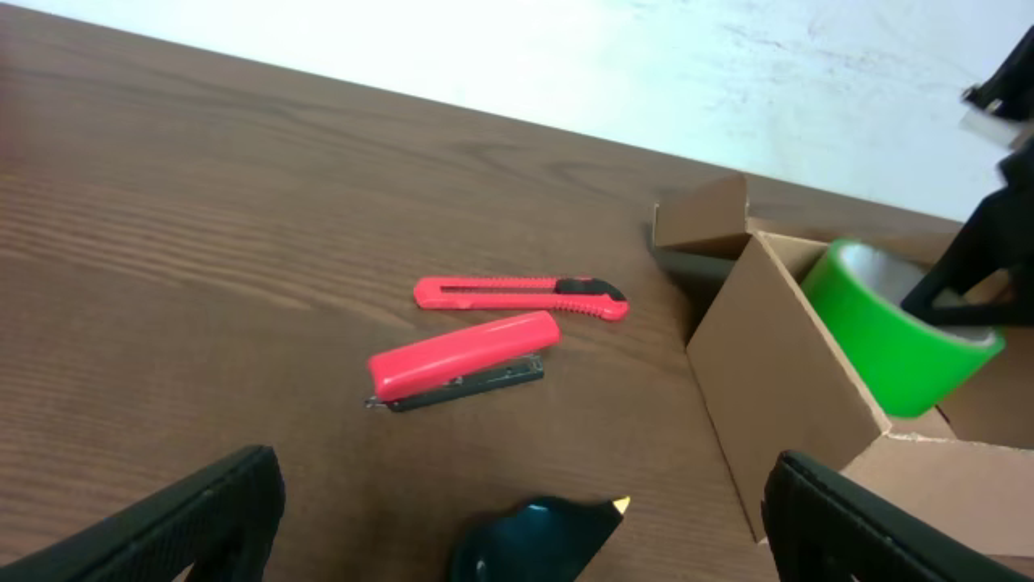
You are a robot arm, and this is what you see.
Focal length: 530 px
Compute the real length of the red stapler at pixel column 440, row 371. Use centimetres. 9.9 cm
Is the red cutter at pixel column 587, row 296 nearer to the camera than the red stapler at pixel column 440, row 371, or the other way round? the red stapler
